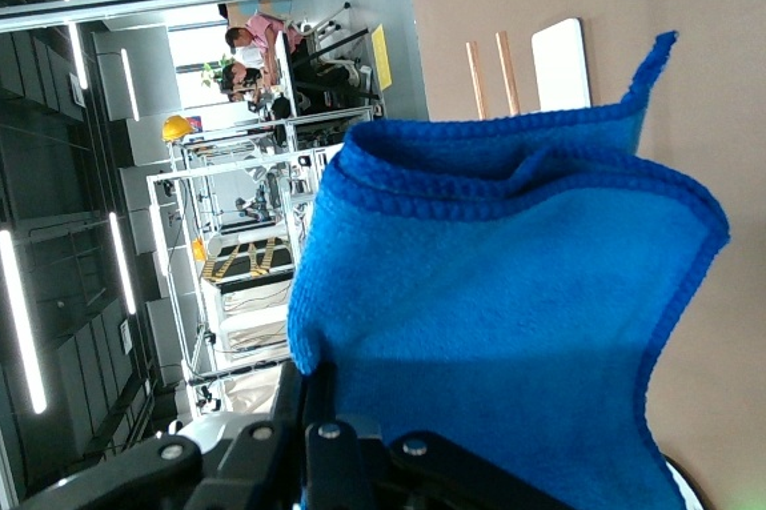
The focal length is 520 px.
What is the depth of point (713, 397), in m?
0.611
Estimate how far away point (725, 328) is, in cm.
57.7
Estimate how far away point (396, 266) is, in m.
0.137
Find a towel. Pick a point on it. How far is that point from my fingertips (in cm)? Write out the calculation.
Where the fingertips would meet: at (309, 390), depth ≈ 16.4 cm
Towel: at (500, 321), depth ≈ 14.9 cm
Forward = object depth - fingertip depth = 14.9 - 16.4 = -1.5 cm
Right of the fingertips ≈ 5.6 cm
Down from the fingertips ≈ -2.5 cm
Distance = √(forward² + right² + down²) = √((-1.5)² + 5.6² + (-2.5)²) = 6.3 cm
